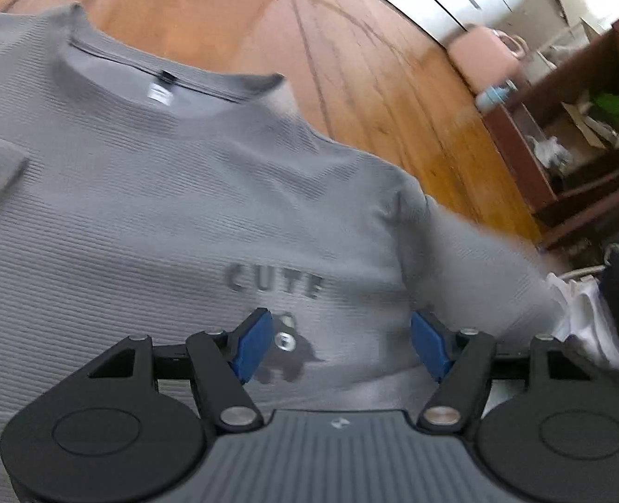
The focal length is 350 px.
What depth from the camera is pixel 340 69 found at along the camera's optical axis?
1.446 ft

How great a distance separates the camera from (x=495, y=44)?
39.31 inches

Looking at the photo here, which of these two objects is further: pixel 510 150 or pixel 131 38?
pixel 510 150

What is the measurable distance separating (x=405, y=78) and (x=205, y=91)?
503mm

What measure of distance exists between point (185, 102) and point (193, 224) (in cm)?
10.0

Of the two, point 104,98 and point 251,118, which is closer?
point 104,98

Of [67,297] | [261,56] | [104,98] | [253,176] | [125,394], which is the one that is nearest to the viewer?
[125,394]

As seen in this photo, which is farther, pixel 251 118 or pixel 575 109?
pixel 575 109

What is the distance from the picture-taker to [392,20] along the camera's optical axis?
819mm

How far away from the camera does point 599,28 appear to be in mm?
807

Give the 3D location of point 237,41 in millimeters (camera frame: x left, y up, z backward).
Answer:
(84, 230, -327)

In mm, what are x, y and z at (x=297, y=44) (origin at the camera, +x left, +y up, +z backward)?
(21, 275, -404)

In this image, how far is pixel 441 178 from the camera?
1.589 feet

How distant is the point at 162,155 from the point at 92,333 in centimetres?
11.3

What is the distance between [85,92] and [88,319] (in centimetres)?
14.1

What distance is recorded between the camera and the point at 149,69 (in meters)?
0.211

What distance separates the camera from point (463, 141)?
2.155ft

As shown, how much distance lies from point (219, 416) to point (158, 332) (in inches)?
3.94

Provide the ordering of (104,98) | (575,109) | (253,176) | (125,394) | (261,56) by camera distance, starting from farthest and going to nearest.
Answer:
(575,109) > (261,56) > (253,176) > (104,98) > (125,394)

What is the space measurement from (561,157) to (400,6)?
731mm

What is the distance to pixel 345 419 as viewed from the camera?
6.2 cm

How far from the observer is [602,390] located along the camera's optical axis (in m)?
0.054

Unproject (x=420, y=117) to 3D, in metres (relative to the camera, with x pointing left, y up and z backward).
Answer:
(-0.189, 0.233, -0.548)
